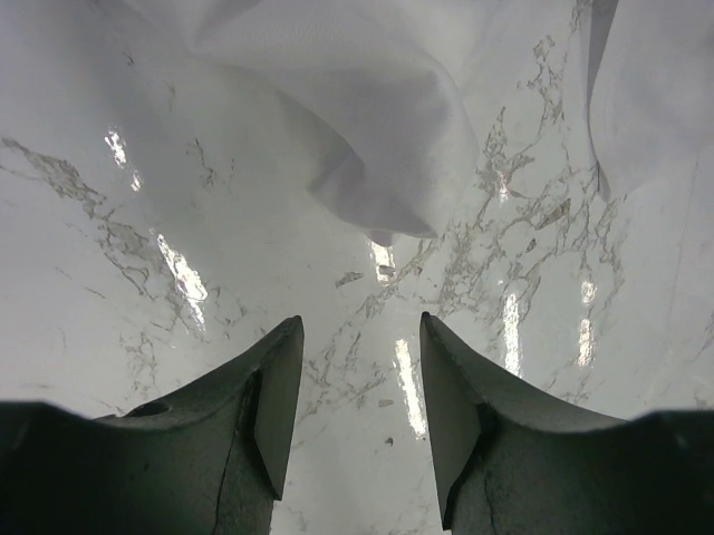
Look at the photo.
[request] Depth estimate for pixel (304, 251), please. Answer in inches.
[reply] 8.0 in
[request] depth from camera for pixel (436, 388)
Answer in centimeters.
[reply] 11.4 cm
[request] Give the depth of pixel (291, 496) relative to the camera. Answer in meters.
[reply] 0.270 m
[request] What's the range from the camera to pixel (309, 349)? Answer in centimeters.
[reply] 22.8 cm
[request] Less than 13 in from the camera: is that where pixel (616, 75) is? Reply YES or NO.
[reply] YES
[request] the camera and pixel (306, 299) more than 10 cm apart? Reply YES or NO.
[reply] YES
